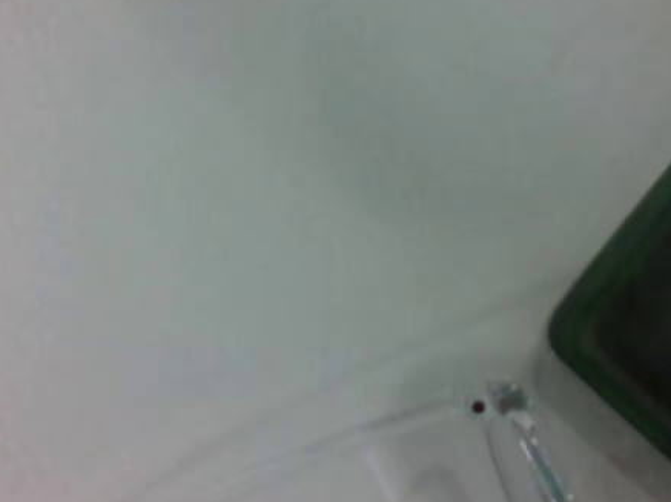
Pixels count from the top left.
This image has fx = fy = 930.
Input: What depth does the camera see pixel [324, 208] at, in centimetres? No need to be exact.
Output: About 22 centimetres
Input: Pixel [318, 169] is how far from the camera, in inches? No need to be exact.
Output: About 8 inches
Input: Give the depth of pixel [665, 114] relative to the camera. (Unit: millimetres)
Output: About 233 millimetres
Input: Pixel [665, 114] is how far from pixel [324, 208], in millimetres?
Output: About 91 millimetres
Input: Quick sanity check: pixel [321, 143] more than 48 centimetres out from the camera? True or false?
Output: False
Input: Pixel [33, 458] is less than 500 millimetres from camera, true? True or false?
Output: True
